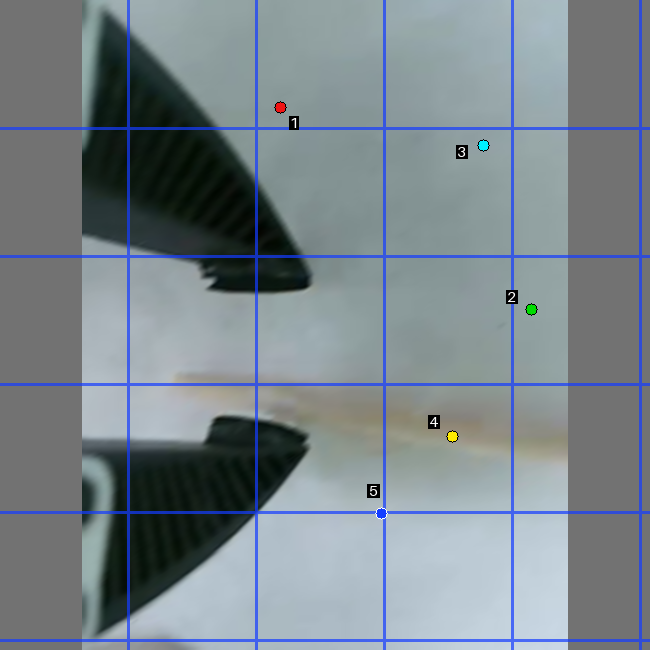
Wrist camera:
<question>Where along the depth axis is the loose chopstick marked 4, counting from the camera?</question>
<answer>13 cm</answer>
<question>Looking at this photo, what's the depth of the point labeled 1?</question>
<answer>14 cm</answer>
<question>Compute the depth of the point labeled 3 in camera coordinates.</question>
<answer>13 cm</answer>
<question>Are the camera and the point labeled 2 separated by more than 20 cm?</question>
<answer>No</answer>
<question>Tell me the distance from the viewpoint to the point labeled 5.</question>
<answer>14 cm</answer>
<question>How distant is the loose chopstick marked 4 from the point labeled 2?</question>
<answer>3 cm</answer>
